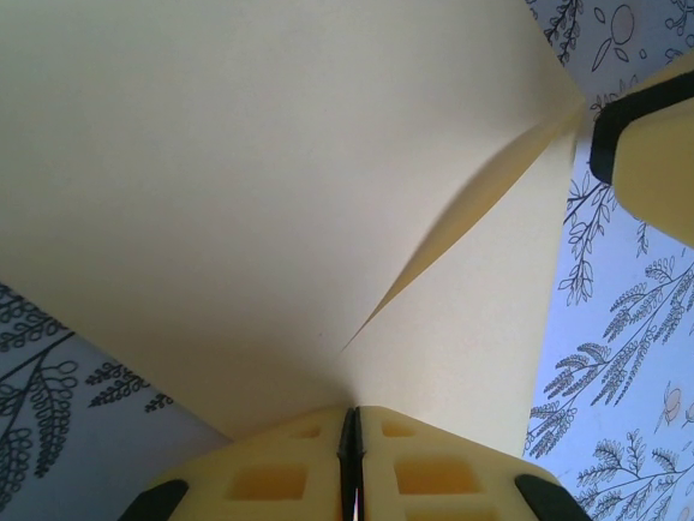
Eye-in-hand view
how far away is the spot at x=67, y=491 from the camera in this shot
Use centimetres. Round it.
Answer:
about 7 centimetres
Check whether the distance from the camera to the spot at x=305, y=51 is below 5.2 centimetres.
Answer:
no
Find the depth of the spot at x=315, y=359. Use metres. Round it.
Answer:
about 0.09 metres
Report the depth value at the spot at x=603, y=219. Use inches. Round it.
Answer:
about 5 inches
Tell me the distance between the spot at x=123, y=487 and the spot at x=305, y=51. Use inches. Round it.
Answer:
about 3 inches
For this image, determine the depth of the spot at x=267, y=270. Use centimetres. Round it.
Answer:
about 8 centimetres
